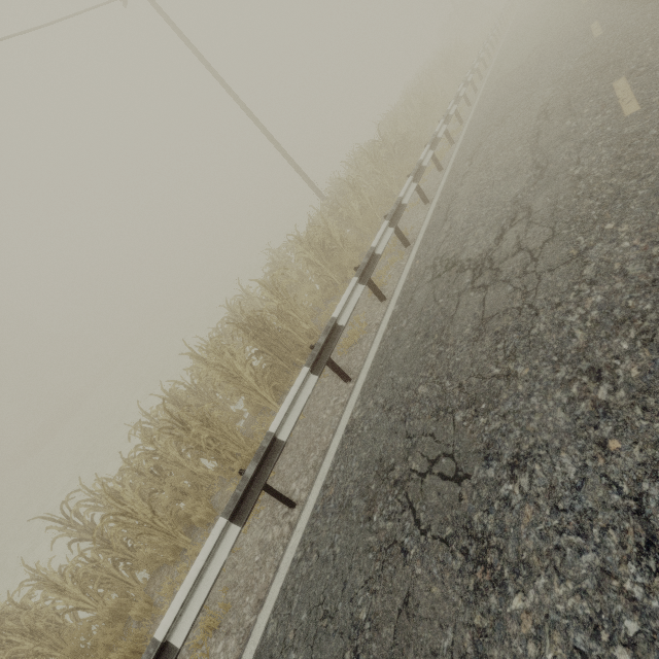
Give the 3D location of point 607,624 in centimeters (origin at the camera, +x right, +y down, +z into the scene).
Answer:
(147, 156, 174)

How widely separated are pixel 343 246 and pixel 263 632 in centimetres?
772

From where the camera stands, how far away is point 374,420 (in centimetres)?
413

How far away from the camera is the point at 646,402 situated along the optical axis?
230cm

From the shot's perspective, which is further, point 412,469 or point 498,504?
point 412,469

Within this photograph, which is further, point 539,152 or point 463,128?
point 463,128

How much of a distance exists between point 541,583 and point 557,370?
1.65 metres

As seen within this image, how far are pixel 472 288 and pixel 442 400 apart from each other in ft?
6.03

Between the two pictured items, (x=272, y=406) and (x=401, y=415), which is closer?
(x=401, y=415)

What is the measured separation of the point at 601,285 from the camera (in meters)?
3.20

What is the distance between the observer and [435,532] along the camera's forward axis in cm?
267

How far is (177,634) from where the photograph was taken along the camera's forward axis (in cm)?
297

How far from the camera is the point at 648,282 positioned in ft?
9.52

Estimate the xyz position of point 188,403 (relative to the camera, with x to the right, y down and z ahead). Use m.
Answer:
(-3.23, 1.69, 7.57)

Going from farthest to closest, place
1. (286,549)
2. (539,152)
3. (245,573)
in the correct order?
(539,152)
(245,573)
(286,549)

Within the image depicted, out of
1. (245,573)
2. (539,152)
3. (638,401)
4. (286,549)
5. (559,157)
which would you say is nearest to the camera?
(638,401)

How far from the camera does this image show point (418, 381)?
405 centimetres

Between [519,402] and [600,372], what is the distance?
643 mm

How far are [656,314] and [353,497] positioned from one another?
317 cm

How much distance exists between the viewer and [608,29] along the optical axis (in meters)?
8.16

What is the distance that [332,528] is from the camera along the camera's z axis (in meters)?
3.43
